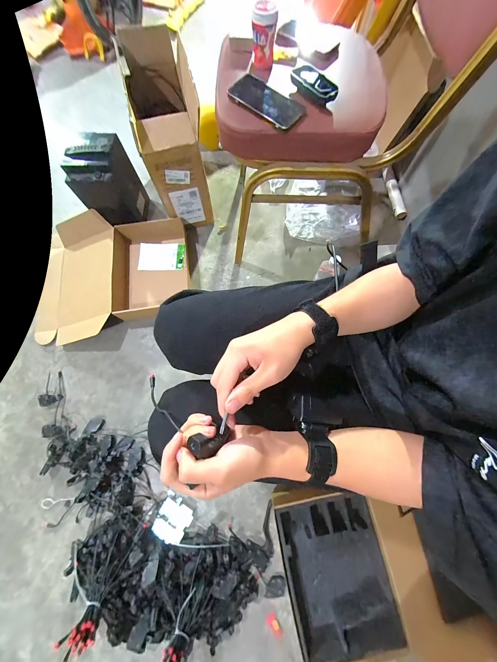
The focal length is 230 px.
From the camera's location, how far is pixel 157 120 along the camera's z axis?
63.7 centimetres

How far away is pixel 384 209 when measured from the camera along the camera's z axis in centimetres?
104.2

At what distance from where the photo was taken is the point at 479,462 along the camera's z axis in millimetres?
226

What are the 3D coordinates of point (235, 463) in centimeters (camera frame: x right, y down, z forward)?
(-1.2, 12.5, 21.8)

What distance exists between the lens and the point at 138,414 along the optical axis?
0.79 m

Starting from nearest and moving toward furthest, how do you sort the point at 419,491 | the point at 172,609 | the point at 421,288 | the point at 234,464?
the point at 234,464 → the point at 419,491 → the point at 421,288 → the point at 172,609

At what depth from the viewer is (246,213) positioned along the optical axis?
0.68 m

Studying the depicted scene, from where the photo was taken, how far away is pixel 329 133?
0.50 m

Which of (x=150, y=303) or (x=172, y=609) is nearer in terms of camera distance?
(x=172, y=609)

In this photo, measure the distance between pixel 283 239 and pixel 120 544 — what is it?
3.740 feet

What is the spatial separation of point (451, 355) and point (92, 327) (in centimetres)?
92.8

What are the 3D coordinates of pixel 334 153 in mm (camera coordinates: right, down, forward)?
(201, -415, 542)

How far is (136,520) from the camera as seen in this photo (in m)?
0.67

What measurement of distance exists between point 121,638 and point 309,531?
547mm

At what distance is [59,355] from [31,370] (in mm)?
106

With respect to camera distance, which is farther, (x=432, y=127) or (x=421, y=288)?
(x=432, y=127)

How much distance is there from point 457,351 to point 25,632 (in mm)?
1243

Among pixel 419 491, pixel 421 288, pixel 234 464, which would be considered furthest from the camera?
pixel 421 288

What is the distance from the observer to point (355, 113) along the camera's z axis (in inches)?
22.85

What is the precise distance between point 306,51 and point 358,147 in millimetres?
610

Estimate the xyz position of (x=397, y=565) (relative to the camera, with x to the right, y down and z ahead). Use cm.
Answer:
(39.2, 61.9, 61.0)

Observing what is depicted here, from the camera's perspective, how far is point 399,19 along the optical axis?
1.884 ft

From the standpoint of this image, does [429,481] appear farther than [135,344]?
No
